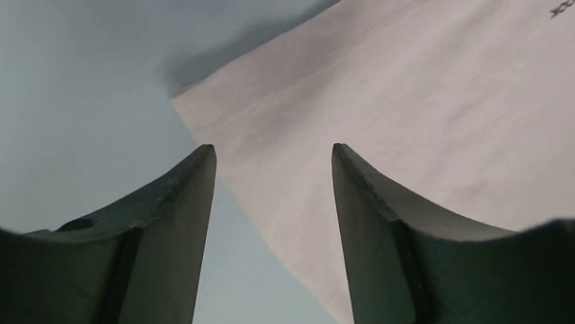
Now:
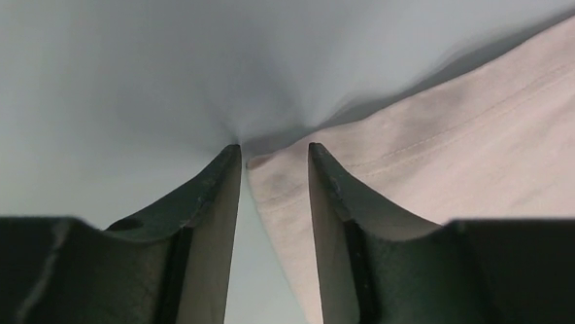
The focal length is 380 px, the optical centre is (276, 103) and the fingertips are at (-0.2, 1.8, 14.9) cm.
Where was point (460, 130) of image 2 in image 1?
[358, 43]
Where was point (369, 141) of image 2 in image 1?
[278, 63]
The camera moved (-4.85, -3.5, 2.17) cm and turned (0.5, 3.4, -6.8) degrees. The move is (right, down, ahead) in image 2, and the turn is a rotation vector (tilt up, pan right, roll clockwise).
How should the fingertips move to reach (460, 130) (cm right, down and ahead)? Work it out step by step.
Same point in image 1: (358, 43)
Lens distortion: small
With the camera's turn undone = (358, 43) rotated by (-0.5, -3.4, 6.8) degrees = (341, 56)
Disparity in x = 341 - 460 = -119 px
Pixels from centre = 341 - 276 = 65 px
Depth = (focal length · move right - pixels from centre · move ahead) / disparity = (380 · (-4.85) - 65 · 2.17) / (-119) = (-1843 - 141.05) / (-119) = -1984.05 / (-119) = 16.7 cm
Right of the camera = (x - centre x) · depth / focal length = (460 - 276) · 16.7 / 380 = 8.1 cm
Down from the camera = (y - centre y) · depth / focal length = (130 - 103) · 16.7 / 380 = 1.2 cm
Offset = (right, down, depth) - fingertips = (8.1, 1.2, 16.7) - (-0.2, 1.8, 14.9) = (8.3, -0.6, 1.8) cm
Between the fingers? no
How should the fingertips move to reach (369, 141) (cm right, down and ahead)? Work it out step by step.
Same point in image 1: (278, 63)
Lens distortion: small
With the camera's turn undone = (278, 63) rotated by (-0.5, -3.4, 6.8) degrees = (260, 65)
Disparity in x = 260 - 369 = -109 px
Pixels from centre = 260 - 276 = -16 px
Depth = (focal length · move right - pixels from centre · move ahead) / disparity = (380 · (-4.85) - (-16) · 2.17) / (-109) = (-1843 - (-34.72)) / (-109) = -1808.28 / (-109) = 16.6 cm
Right of the camera = (x - centre x) · depth / focal length = (369 - 276) · 16.6 / 380 = 4.1 cm
Down from the camera = (y - centre y) · depth / focal length = (141 - 103) · 16.6 / 380 = 1.7 cm
Offset = (right, down, depth) - fingertips = (4.1, 1.7, 16.6) - (-0.2, 1.8, 14.9) = (4.3, -0.1, 1.7) cm
Between the fingers? maybe
